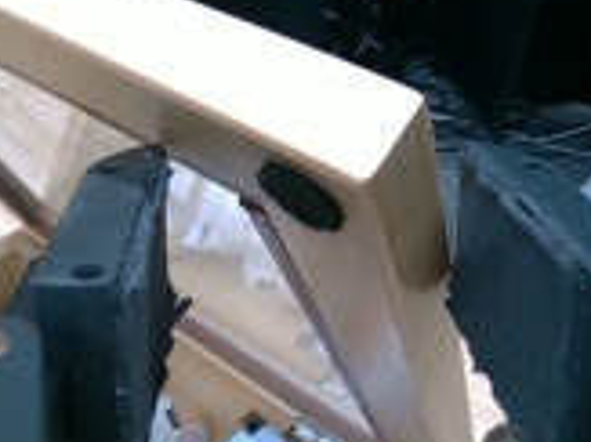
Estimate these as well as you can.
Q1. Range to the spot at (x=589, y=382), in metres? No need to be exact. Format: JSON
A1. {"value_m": 0.08}

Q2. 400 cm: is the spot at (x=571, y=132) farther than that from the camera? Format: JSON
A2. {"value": false}

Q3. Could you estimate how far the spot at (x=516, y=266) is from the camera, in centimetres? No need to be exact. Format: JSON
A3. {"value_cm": 9}

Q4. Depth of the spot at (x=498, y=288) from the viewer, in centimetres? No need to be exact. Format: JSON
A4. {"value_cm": 9}

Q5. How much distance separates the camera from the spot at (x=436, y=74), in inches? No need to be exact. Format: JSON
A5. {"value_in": 88}

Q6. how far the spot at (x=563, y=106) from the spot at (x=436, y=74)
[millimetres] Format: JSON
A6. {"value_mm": 348}

